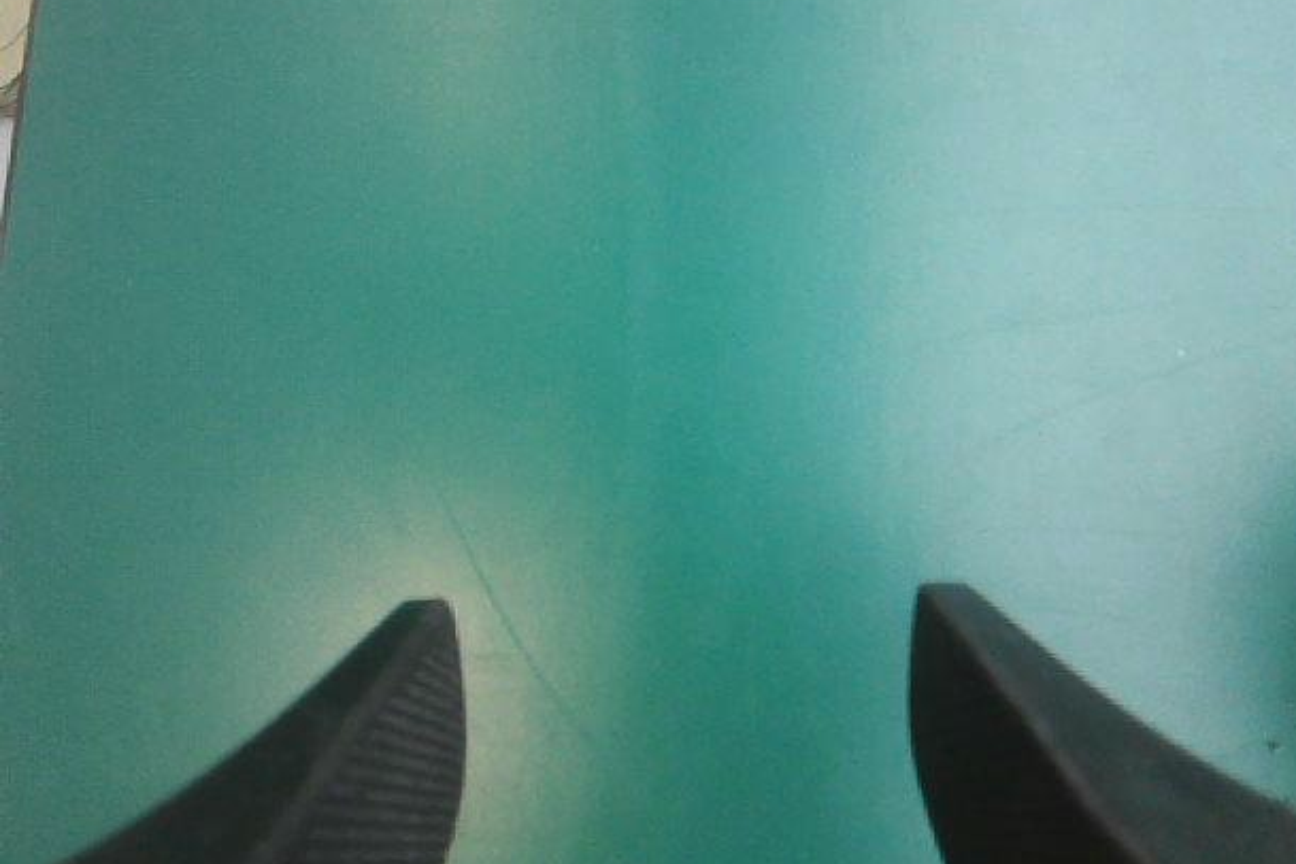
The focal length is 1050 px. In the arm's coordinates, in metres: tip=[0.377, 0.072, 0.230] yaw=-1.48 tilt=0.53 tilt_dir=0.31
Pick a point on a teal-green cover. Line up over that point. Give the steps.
Teal-green cover: at (682, 252)
Going straight down, the gripper lands at: (755, 600)
Offset right in the image ≈ -0.016 m
Offset up in the image ≈ 0.092 m
Image right, in the arm's axes = (cos(yaw), sin(yaw)) = (cos(-1.48), sin(-1.48)) = (0.091, -0.996)
Image up, in the arm's axes = (-sin(yaw), cos(yaw)) = (0.996, 0.091)
Move = offset right · image right + offset up · image up = -0.016 · (0.091, -0.996) + 0.092 · (0.996, 0.091) = (0.090, 0.024) m
New position = tip + move = (0.377, 0.072) + (0.090, 0.024) = (0.467, 0.096) m
Length of the move = √(0.090² + 0.024²) = 0.093 m
Lined up before the move (within 0.02 m)? 0.093 ≥ 0.02, so no
